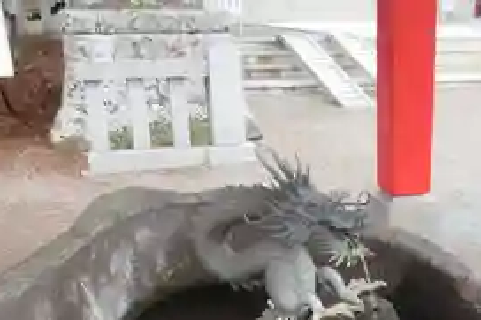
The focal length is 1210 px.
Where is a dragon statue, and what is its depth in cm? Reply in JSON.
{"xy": [287, 267], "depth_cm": 314.8}
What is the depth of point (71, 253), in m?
3.300
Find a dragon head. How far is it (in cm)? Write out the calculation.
Position in the image: (313, 213)
Endpoints: (260, 160), (365, 253)
Size in the image = √((365 - 260)² + (253 - 160)²) = 140 px
Real size ≈ 36.7 cm
Depth = focal length · real size / size in the image = 1210 · 36.7 / 140 = 317.2 cm
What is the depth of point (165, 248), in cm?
346.0
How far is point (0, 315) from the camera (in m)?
3.099
